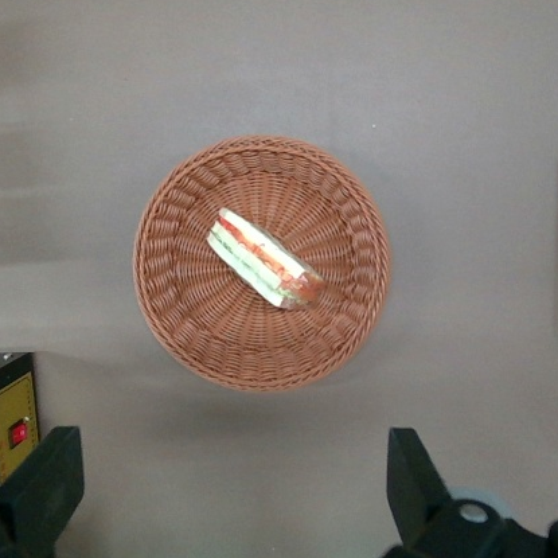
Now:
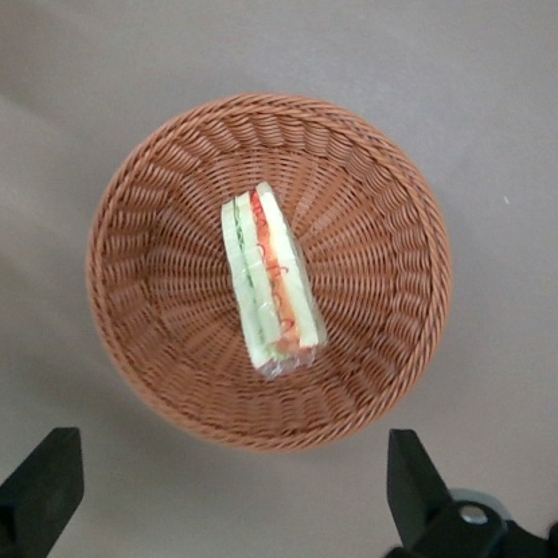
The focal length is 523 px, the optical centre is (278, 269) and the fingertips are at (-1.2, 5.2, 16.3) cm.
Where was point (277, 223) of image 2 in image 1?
[243, 224]
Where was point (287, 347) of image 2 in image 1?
[288, 284]
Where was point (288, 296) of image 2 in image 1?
[272, 257]
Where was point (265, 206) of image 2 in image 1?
[230, 220]
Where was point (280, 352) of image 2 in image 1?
[286, 289]
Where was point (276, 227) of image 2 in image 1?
[244, 227]
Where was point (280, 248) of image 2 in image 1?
[252, 236]
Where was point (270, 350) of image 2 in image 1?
[280, 291]
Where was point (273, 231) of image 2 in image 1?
[243, 230]
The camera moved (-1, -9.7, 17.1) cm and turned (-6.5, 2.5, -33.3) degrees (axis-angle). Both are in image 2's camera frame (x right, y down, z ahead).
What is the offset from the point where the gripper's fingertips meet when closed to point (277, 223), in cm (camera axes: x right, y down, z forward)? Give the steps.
Match in image 1: (243, 224)
Lens distortion: small
Without the rotation = (243, 224) rotated by (6.5, -2.5, 33.3) degrees = (269, 148)
Shift in y = 148 - 223 = -75 px
Pixels from centre = 148 - 269 = -121 px
Depth = (focal length * move down - pixels from centre * move ahead) / shift = (523 * (-9.7) - (-121) * 17.1) / (-75) = (-5073.1 - (-2069.1)) / (-75) = -3004 / (-75) = 40.1 cm
Right of the camera = (x - centre x) * depth / focal length = (277 - 278) * 40.1 / 523 = -0.1 cm
Down from the camera = (y - centre y) * depth / focal length = (223 - 269) * 40.1 / 523 = -3.5 cm
Offset = (right, down, depth) - fingertips = (-0.1, -3.5, 40.1) - (-1.2, 5.2, 16.3) = (1.1, -8.7, 23.8) cm
Between the fingers? no
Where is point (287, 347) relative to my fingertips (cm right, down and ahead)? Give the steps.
Match in image 1: (288, 284)
Lens distortion: small
Without the rotation = (288, 284) rotated by (6.5, -2.5, 33.3) degrees = (273, 224)
Shift in y = 224 - 347 = -123 px
Pixels from centre = 224 - 269 = -45 px
Depth = (focal length * move down - pixels from centre * move ahead) / shift = (523 * (-9.7) - (-45) * 17.1) / (-123) = (-5073.1 - (-769.5)) / (-123) = -4303.6 / (-123) = 35.0 cm
Right of the camera = (x - centre x) * depth / focal length = (287 - 278) * 35.0 / 523 = 0.6 cm
Down from the camera = (y - centre y) * depth / focal length = (347 - 269) * 35.0 / 523 = 5.2 cm
Offset = (right, down, depth) - fingertips = (0.6, 5.2, 35.0) - (-1.2, 5.2, 16.3) = (1.8, 0.0, 18.7) cm
Between the fingers? no
